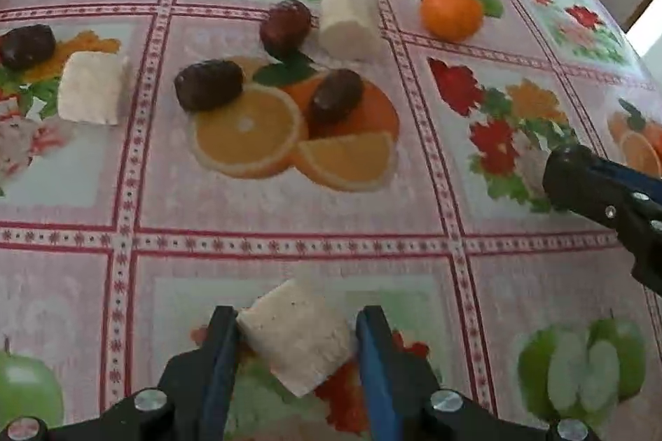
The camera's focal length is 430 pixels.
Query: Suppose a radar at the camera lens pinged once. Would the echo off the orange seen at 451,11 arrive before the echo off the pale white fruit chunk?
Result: no
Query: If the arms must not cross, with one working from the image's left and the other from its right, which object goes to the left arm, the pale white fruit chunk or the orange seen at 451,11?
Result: the pale white fruit chunk
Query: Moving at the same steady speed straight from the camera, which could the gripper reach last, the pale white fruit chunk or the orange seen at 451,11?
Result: the orange
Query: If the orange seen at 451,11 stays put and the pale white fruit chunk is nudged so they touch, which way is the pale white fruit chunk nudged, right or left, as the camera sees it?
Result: right
